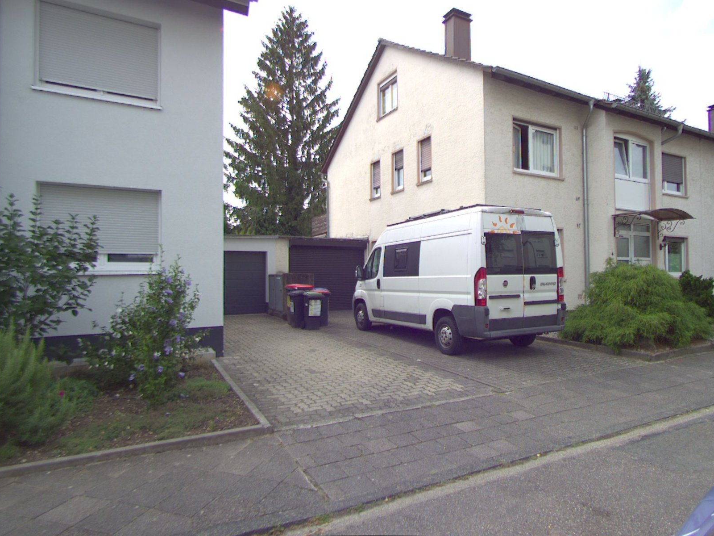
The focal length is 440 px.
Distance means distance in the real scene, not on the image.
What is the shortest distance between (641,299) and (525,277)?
2.44 meters

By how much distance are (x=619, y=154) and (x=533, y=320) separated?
986 cm

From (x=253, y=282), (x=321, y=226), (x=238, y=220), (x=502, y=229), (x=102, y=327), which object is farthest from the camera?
(x=238, y=220)

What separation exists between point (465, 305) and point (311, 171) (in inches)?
949

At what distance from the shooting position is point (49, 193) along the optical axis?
22.6 feet

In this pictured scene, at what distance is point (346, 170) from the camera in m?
18.1

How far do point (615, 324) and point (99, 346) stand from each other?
27.4 feet

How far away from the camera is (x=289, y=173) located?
1152 inches

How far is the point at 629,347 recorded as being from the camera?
7.67m

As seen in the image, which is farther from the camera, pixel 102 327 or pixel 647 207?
pixel 647 207

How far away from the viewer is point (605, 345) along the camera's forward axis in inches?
317

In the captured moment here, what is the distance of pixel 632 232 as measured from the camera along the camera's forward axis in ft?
41.3

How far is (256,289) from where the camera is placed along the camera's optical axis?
1481 centimetres

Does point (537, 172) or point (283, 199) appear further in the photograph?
point (283, 199)

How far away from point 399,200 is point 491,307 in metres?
7.99

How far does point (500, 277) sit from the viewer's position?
23.6 feet

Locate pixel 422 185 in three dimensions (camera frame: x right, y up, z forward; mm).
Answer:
(1994, 2392, 13247)

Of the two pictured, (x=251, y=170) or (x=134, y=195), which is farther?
(x=251, y=170)

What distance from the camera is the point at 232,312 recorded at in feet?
47.5

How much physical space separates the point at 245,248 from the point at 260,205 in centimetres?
1457

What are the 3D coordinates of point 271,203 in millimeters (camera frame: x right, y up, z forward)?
(-5440, 3996, 28620)

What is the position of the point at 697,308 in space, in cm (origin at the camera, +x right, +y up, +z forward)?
(646, -75, 817)

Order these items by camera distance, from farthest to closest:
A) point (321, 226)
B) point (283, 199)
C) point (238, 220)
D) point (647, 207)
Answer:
point (238, 220) > point (283, 199) > point (321, 226) > point (647, 207)
